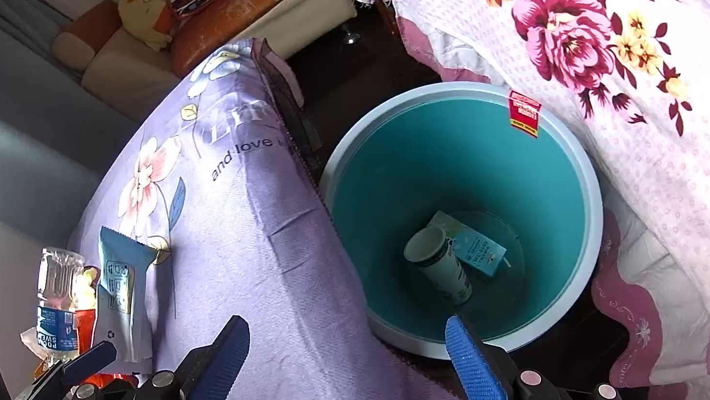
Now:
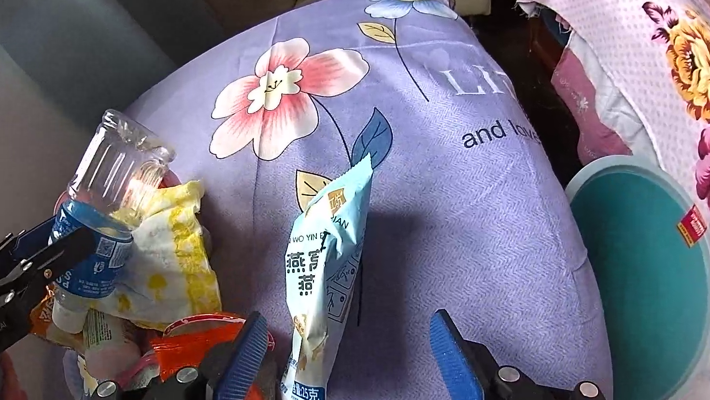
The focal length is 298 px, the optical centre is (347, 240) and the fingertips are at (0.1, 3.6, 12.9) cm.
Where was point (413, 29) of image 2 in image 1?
[206, 99]
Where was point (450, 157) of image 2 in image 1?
[207, 193]
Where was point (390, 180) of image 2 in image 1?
[183, 225]
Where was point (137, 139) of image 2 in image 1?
[64, 258]
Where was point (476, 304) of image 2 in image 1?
[221, 284]
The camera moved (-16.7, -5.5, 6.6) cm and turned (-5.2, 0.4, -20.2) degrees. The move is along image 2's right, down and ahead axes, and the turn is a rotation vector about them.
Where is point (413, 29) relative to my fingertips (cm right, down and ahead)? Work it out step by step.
In image 1: (206, 99)
Lens distortion: too large to triangulate
Estimated depth ≈ 23.0 cm
Right of the camera ≈ 6.3 cm
Down from the camera ≈ -20.4 cm
From the fingertips = (right, down, depth) − fingertips = (6.3, -20.4, 23.0) − (0.1, 3.6, 12.9) = (6.2, -24.0, 10.1) cm
Between the fingers? no
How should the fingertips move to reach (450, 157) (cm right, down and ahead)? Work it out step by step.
In image 1: (207, 193)
Lens distortion: too large to triangulate
Estimated depth ≈ 17.4 cm
Right of the camera ≈ 6.5 cm
Down from the camera ≈ -5.2 cm
From the fingertips = (right, down, depth) − fingertips = (6.5, -5.2, 17.4) − (0.1, 3.6, 12.9) = (6.4, -8.8, 4.5) cm
Between the fingers? no
